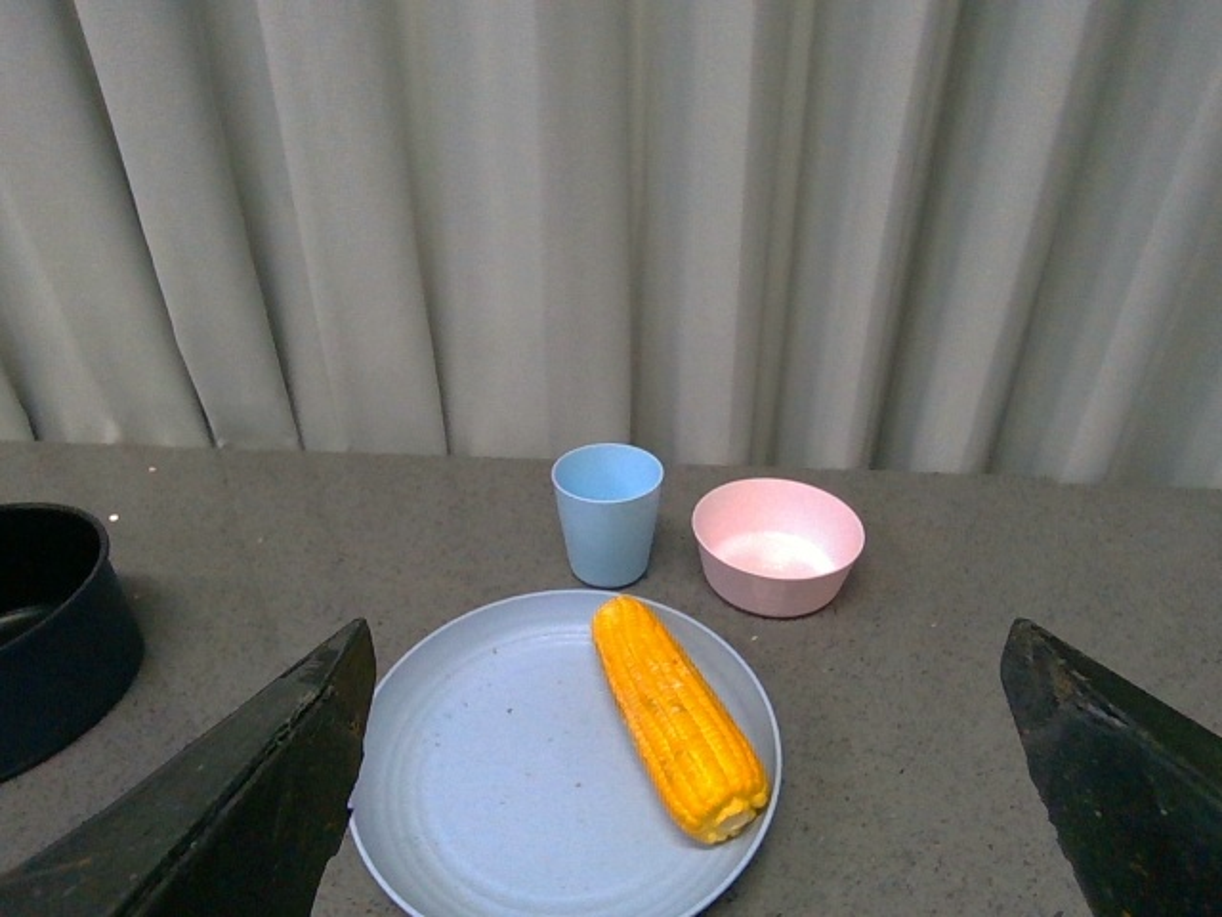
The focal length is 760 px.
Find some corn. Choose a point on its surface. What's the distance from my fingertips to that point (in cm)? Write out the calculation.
Where the fingertips would meet: at (671, 638), depth ~ 10.0 cm
Corn: at (678, 717), depth ~ 38.4 cm
Ahead = object depth - fingertip depth = 38.4 - 10.0 = 28.4 cm
Right of the fingertips ~ 2.6 cm
Down from the fingertips ~ 10.4 cm
Total distance = sqrt(ahead**2 + right**2 + down**2) = sqrt(28.4**2 + 2.6**2 + 10.4**2) = 30.4 cm
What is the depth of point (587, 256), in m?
0.61
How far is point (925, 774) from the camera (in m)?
0.41
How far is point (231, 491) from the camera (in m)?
0.67
